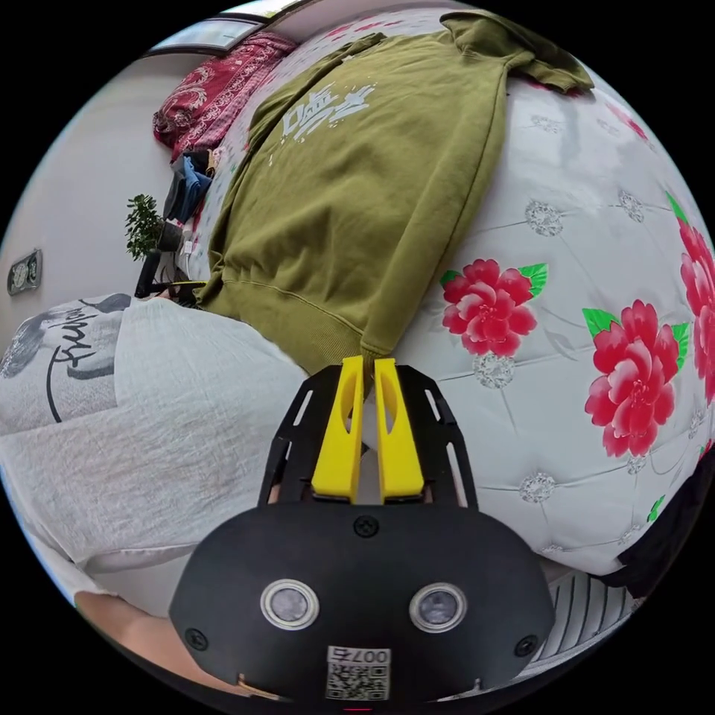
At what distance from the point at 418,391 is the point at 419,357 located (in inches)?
2.60

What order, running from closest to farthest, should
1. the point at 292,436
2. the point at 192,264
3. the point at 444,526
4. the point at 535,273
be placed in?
the point at 444,526
the point at 292,436
the point at 535,273
the point at 192,264

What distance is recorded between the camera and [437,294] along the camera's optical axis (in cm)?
14.0

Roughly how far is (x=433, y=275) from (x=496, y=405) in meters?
0.102

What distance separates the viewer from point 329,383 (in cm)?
9.9

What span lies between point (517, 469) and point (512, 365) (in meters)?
0.076

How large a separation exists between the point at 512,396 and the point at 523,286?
73 millimetres

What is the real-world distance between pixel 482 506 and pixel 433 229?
20.7cm

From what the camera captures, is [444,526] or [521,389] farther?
[521,389]

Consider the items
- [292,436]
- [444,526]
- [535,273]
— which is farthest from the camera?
[535,273]

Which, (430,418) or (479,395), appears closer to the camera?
(430,418)

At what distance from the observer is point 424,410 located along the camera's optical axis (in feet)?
0.271

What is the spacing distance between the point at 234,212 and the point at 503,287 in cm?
43.5

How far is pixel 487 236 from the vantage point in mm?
112

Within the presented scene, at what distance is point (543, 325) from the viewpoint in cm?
10.0

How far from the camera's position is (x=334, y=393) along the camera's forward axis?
0.093m

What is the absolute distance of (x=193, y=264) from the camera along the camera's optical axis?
21.18 inches

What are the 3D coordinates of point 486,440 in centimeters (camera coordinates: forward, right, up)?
(12.6, 9.1, -5.3)

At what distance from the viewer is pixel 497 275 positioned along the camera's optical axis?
0.114 m

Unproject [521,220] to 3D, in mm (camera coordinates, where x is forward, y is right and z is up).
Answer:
(95, 111, 99)

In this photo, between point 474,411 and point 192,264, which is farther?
point 192,264

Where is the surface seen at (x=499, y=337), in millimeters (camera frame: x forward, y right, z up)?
(118, 92, 18)

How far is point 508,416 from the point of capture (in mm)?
117
